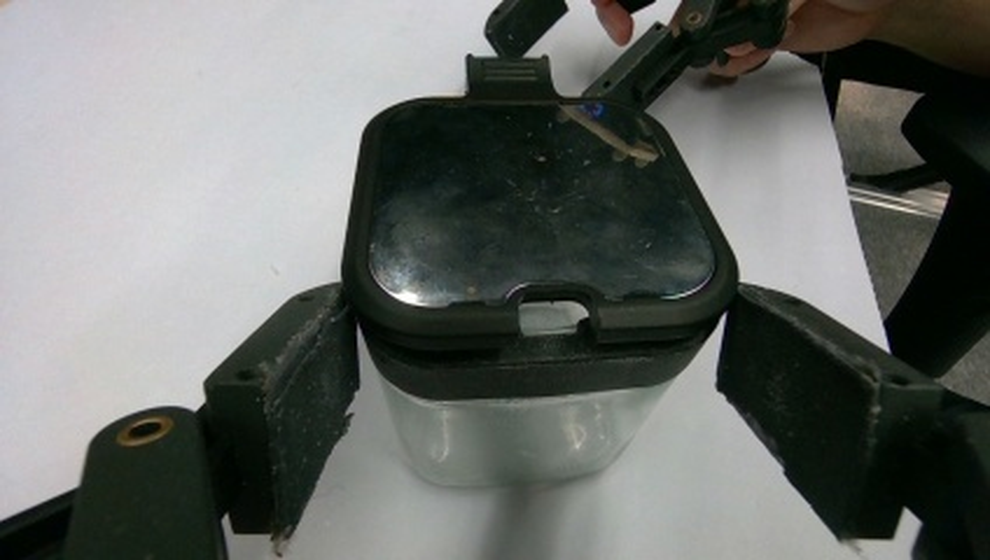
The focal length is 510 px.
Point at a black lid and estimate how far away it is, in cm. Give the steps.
Pixel: (526, 201)
Edges: (353, 209), (698, 195)
Size in pixels = sqrt((698 - 353)**2 + (209 - 195)**2) = 345 px
Actual size ~ 6.2 cm
Distance from the camera = focal length * actual size / size in pixels = 510 * 6.2 / 345 = 9.2 cm
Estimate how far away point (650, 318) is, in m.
0.09
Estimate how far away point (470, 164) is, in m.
0.09
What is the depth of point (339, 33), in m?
0.31
